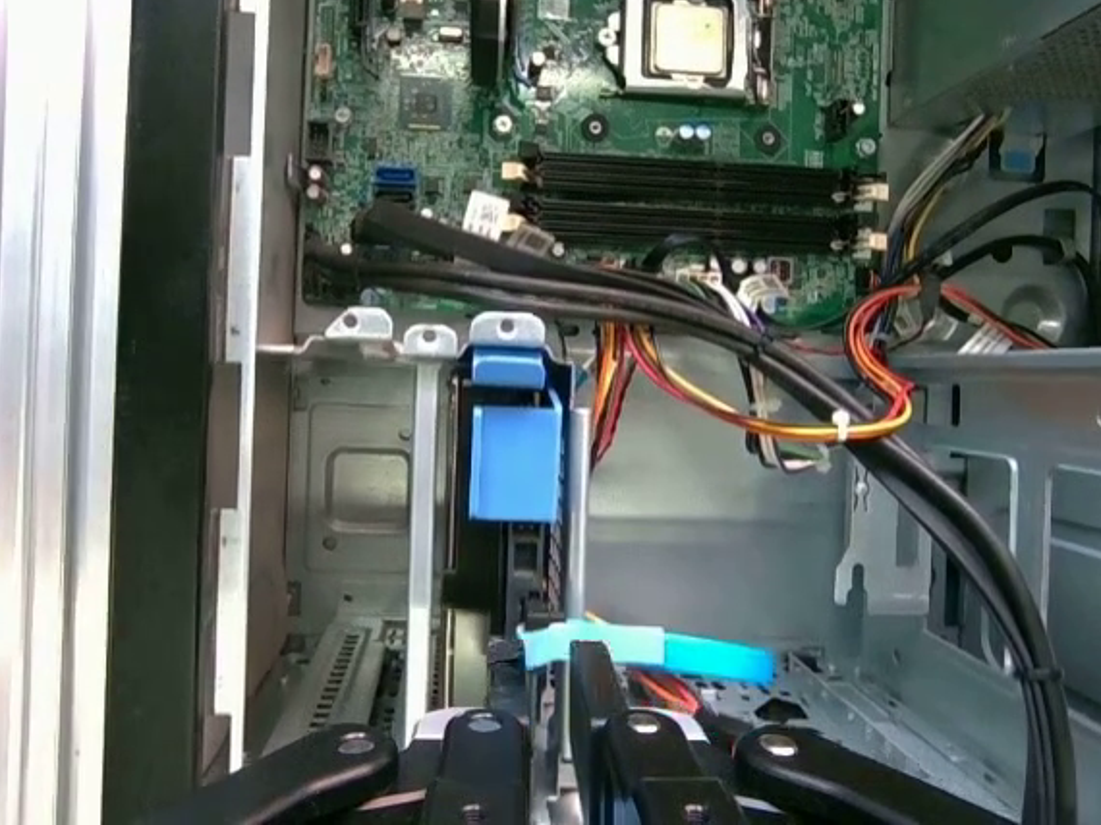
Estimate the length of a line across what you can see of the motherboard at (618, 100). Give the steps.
True size ≈ 24.4 cm
Edges: (308, 88), (879, 111)
Size in pixels = √((879 - 308)² + (111 - 88)²) = 571 px
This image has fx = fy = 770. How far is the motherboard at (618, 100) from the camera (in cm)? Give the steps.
Depth = focal length · true size / size in pixels = 770 · 24.4 / 571 = 32.9 cm
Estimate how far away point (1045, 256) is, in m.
0.341
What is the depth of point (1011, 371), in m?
0.246
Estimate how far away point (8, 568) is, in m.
0.323
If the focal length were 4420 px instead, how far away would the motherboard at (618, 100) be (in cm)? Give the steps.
Depth = focal length · true size / size in pixels = 4420 · 24.4 / 571 = 188.9 cm
